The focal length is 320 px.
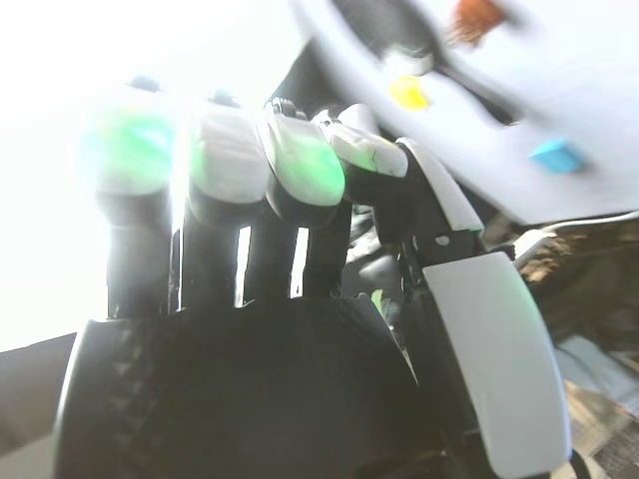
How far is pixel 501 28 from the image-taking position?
1.065ft
